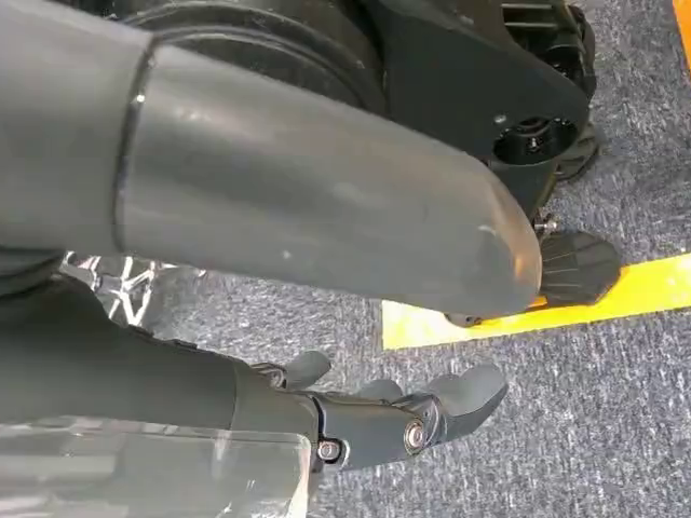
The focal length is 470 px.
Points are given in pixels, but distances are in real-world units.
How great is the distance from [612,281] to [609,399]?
142 millimetres

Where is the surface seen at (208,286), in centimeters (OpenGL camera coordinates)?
(-31.5, -6.4, -111.1)

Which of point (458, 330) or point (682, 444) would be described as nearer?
point (682, 444)

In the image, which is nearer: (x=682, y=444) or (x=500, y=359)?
(x=682, y=444)

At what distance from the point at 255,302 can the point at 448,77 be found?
80.8 centimetres

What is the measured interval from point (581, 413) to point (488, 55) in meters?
0.48

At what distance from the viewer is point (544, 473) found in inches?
21.50

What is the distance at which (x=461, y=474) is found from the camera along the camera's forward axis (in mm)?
610

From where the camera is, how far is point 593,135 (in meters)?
0.61

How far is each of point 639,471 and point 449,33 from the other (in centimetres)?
51.5

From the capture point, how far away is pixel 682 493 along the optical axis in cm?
45.6

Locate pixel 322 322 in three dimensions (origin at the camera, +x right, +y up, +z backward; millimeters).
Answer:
(-40, -114, -850)

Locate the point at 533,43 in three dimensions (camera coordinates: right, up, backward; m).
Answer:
(0.109, 0.125, -0.262)

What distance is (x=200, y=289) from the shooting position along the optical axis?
3.699 feet

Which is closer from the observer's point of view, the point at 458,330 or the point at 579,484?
the point at 579,484

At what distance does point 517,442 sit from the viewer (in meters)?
0.58

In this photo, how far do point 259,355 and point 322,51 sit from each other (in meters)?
0.82

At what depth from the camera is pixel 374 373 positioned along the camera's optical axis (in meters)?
0.75

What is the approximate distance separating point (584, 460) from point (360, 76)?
53.3 centimetres

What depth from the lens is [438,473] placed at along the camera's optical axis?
24.79 inches

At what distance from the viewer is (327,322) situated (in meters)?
0.84
